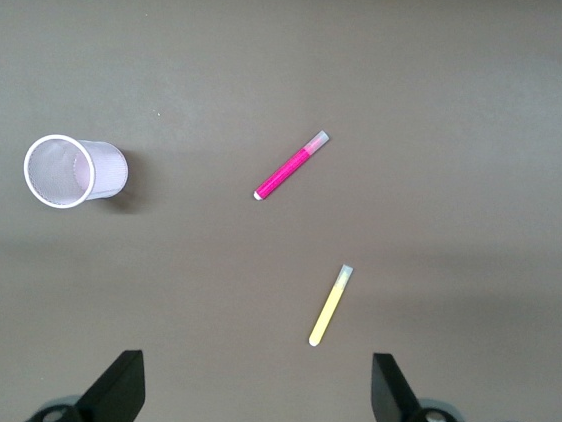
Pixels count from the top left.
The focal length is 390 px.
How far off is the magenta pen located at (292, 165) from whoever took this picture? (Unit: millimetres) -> Roughly 551 mm.
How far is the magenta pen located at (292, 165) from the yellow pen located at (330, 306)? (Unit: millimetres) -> About 216 mm, straight-line.
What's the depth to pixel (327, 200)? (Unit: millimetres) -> About 560 mm from the camera.
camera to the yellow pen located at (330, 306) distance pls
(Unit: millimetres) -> The yellow pen located at (330, 306) sits about 573 mm away.
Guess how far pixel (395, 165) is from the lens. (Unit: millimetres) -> 546 mm or so.
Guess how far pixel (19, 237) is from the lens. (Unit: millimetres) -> I'd say 602 mm.
